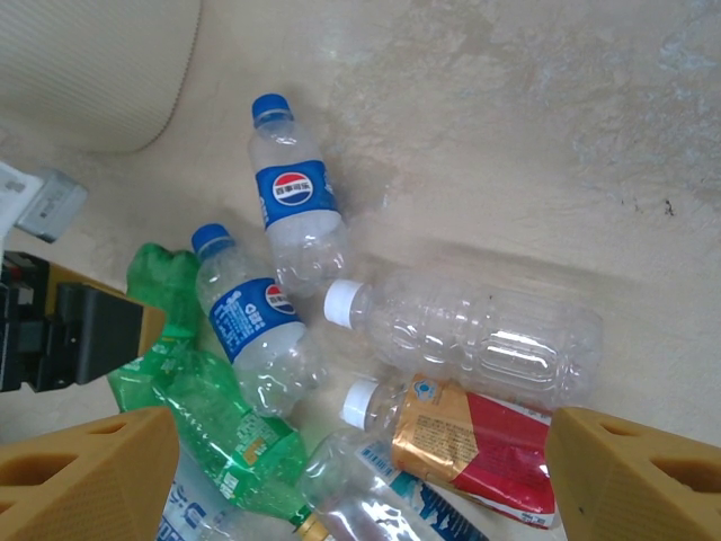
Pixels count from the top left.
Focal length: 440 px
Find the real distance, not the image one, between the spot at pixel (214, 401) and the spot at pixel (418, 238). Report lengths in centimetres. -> About 18.5cm apart.
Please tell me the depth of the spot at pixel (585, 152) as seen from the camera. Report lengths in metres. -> Roughly 0.290m from the viewpoint.
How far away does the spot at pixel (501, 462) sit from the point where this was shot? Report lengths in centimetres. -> Around 22.9cm.
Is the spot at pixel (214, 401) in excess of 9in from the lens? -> Yes.
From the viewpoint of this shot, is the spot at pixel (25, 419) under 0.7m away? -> Yes.
